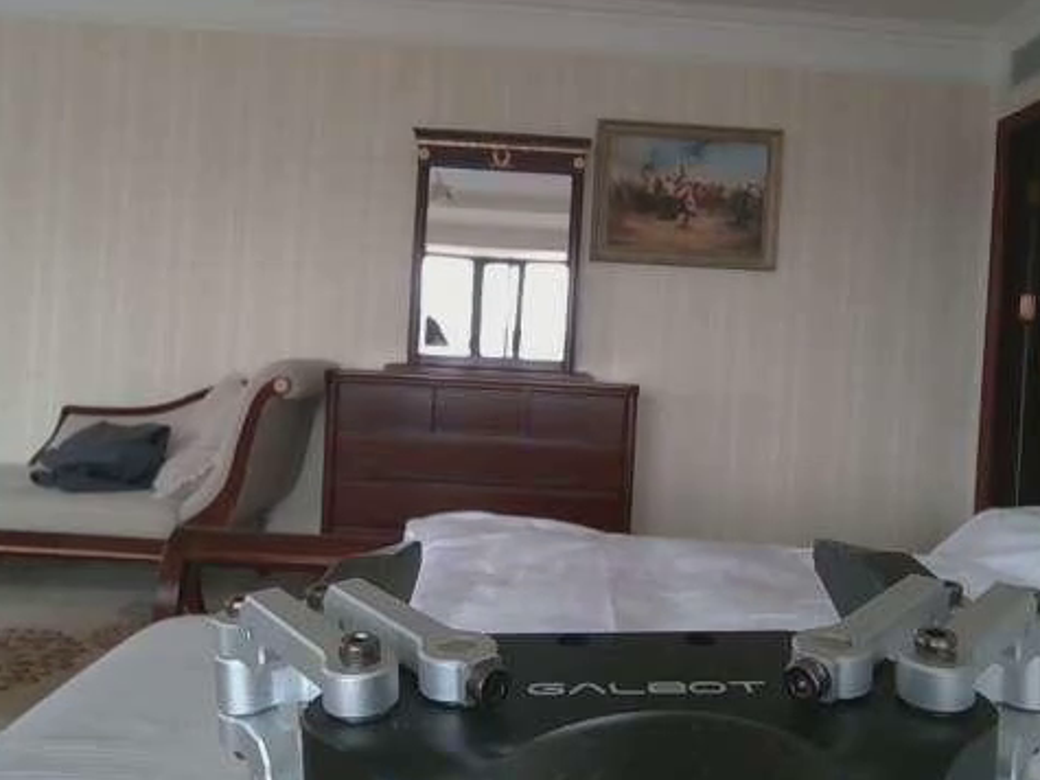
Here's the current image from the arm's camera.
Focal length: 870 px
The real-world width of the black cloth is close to 0.25 m.
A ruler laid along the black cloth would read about 0.42 m.
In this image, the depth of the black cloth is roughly 3.02 m.
